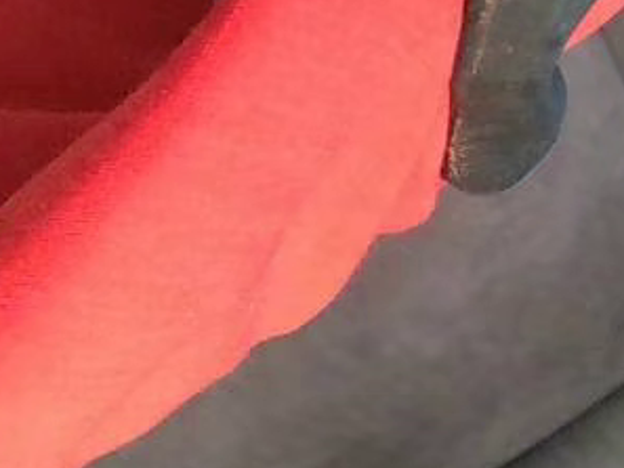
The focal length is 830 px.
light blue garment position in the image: No light blue garment in view.
